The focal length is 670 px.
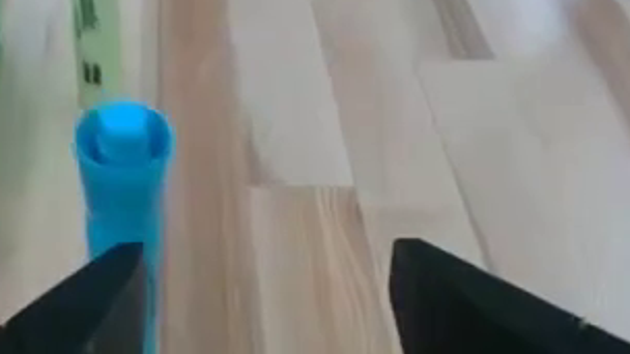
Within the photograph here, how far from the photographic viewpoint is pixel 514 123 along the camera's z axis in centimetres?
32.1

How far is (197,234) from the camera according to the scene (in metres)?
0.25

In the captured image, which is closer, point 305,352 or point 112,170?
point 112,170

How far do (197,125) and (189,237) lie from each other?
5.7 cm

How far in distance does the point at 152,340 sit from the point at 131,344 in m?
0.13

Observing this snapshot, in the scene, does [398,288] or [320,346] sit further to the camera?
[320,346]

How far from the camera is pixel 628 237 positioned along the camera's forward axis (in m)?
0.29

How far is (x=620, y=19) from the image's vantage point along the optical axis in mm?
390

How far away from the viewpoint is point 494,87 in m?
0.33

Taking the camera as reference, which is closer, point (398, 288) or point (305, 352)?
point (398, 288)

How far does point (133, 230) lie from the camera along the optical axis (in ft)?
0.44

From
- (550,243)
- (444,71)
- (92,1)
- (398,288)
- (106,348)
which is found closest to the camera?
(106,348)

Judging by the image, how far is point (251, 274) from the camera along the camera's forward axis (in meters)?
0.24

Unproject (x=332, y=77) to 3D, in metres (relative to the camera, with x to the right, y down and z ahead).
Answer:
(0.007, -0.047, 0.318)

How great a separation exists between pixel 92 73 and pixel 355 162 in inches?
4.48

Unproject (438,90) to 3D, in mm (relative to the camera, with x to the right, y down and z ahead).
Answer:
(56, -41, 326)

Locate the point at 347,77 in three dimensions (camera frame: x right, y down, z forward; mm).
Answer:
(14, -47, 320)

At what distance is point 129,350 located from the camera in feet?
0.29

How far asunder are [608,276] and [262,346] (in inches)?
5.48

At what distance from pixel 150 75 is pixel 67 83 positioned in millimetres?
37

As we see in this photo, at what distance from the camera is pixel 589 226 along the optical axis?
11.44 inches

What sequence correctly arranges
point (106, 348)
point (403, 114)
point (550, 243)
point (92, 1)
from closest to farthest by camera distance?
point (106, 348)
point (92, 1)
point (550, 243)
point (403, 114)

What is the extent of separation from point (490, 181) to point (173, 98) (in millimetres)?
140
